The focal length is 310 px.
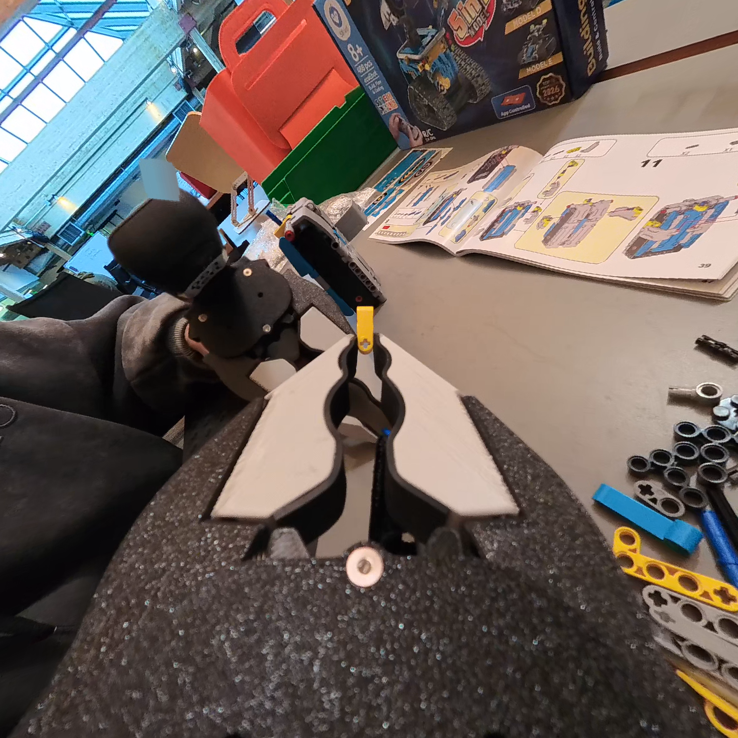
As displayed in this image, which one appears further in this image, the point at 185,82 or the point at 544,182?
the point at 185,82

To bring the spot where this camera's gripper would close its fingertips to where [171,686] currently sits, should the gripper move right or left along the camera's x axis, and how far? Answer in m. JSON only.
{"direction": "left", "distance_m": 0.025}

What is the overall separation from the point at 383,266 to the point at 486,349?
7.81 inches

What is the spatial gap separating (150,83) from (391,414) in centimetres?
707.2

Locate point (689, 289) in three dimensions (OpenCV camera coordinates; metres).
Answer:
(0.163, -0.040, 0.157)

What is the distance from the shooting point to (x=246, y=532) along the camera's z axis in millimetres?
60

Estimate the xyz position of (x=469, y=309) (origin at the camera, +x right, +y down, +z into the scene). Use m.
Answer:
(0.080, -0.047, 0.245)

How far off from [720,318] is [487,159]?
0.888 feet

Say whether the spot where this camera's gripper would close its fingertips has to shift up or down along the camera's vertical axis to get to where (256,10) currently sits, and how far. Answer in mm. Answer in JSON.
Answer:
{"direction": "up", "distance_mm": 687}

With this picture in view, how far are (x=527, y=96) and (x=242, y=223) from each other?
3.608ft

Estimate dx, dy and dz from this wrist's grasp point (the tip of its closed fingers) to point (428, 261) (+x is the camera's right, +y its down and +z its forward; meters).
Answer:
(0.061, -0.095, 0.166)

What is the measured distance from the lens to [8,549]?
0.230m

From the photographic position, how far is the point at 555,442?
157 mm

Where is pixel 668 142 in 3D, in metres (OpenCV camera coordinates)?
(0.207, -0.157, 0.214)

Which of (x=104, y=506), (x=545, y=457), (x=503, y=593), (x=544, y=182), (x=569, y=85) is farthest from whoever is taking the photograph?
(x=569, y=85)

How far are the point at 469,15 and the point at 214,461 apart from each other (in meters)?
0.481

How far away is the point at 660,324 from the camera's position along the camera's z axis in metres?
0.159

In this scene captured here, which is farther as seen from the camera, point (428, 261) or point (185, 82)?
point (185, 82)

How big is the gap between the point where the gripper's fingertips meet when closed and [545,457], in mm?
108

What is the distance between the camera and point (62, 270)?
15.417 feet

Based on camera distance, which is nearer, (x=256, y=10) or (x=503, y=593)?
(x=503, y=593)

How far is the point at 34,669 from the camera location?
0.219m

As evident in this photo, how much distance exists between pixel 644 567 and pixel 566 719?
0.108m

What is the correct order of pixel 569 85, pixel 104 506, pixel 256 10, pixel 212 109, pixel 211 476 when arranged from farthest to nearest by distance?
pixel 212 109 > pixel 256 10 > pixel 569 85 > pixel 104 506 > pixel 211 476

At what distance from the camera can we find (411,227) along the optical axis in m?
0.366

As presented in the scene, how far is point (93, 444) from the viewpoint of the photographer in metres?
0.315

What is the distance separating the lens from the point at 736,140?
0.189 metres
